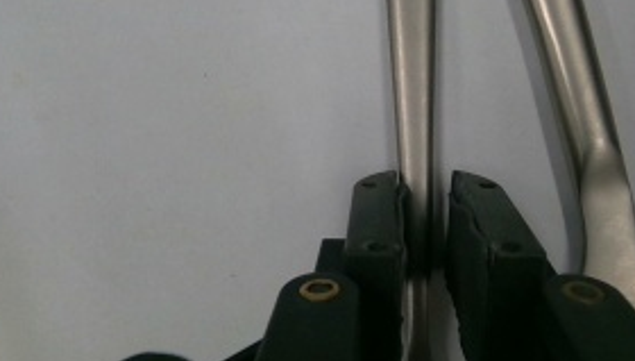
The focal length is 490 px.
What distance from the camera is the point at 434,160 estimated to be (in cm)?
9.0

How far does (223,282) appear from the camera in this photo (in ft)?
0.37

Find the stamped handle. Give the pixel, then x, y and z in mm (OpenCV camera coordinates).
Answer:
(411,39), at (19, -28, 97)

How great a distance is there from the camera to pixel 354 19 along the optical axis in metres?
0.11

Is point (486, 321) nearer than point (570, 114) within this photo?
Yes

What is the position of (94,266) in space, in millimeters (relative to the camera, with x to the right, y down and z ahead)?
(-49, 19, 116)

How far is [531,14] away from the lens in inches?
3.90

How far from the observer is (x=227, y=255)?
0.11m

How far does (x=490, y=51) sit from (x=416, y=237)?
0.152 ft

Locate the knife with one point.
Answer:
(561, 73)

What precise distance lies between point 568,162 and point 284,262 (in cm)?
6.6

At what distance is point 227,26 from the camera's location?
112 millimetres

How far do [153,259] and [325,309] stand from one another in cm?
6.4

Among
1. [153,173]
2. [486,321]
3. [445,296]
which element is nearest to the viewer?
[486,321]

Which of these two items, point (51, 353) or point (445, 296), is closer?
point (445, 296)

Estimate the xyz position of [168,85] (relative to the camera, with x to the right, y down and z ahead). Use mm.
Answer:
(-33, -21, 114)

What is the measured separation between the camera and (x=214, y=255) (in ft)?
0.37

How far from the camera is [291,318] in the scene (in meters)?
0.06

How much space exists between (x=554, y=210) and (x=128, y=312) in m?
0.10
